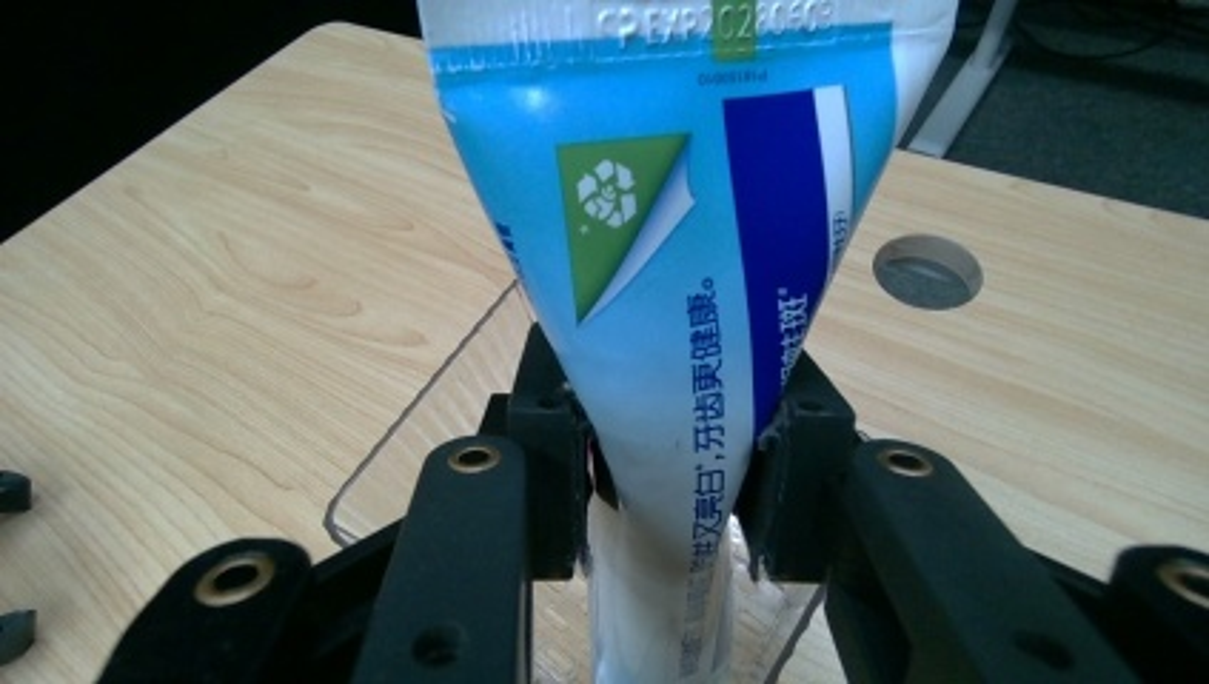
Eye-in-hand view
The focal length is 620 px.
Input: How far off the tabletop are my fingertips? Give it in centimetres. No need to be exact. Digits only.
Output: 15
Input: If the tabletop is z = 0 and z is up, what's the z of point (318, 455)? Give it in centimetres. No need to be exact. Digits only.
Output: 0
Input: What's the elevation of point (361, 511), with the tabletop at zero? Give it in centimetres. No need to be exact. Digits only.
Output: 10
